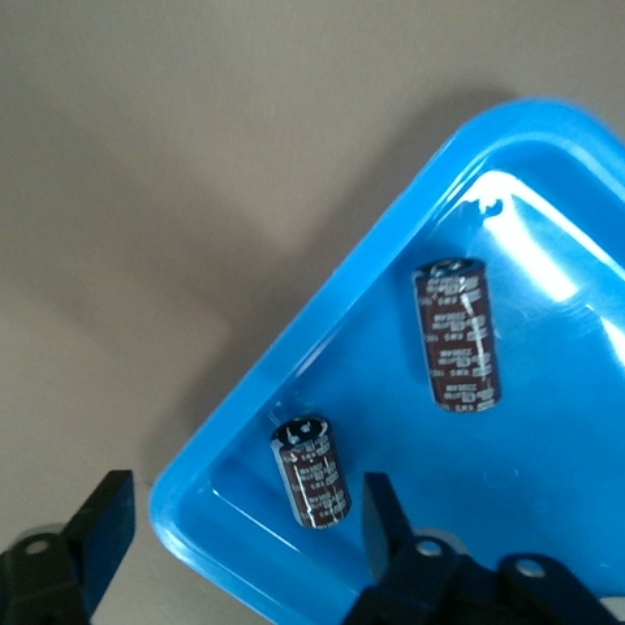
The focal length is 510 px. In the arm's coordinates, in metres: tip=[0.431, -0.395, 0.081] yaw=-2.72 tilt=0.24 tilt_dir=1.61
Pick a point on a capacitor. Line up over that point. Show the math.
Capacitor: at (305, 452)
Spot straight below the gripper: (268, 411)
Error right in the image ≈ 0.016 m
Error up in the image ≈ -0.018 m
Image right, in the arm's axes = (cos(yaw), sin(yaw)) = (cos(-2.72), sin(-2.72)) = (-0.912, -0.409)
Image up, in the arm's axes = (-sin(yaw), cos(yaw)) = (0.409, -0.912)
Move = error right × image right + error up × image up = 0.016 × (-0.912, -0.409) + (-0.018) × (0.409, -0.912) = (-0.022, 0.010) m
Goal = tip + move = (0.431, -0.395) + (-0.022, 0.010) = (0.409, -0.385) m
Distance to move = √((-0.022)² + 0.010²) = 0.024 m
Lined up before the move (within 0.02 m)? 0.024 ≥ 0.02, so no
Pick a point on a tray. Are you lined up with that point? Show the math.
Tray: at (570, 472)
Spot straight below the gripper: (268, 411)
Error right in the image ≈ 0.145 m
Error up in the image ≈ -0.041 m
Image right, in the arm's axes = (cos(yaw), sin(yaw)) = (cos(-2.72), sin(-2.72)) = (-0.912, -0.409)
Image up, in the arm's axes = (-sin(yaw), cos(yaw)) = (0.409, -0.912)
Move = error right × image right + error up × image up = 0.145 × (-0.912, -0.409) + (-0.041) × (0.409, -0.912) = (-0.149, -0.022) m
Goal = tip + move = (0.431, -0.395) + (-0.149, -0.022) = (0.282, -0.417) m
Distance to move = √((-0.149)² + (-0.022)²) = 0.151 m
Lined up (within 0.02 m)? 0.151 ≥ 0.02, so no
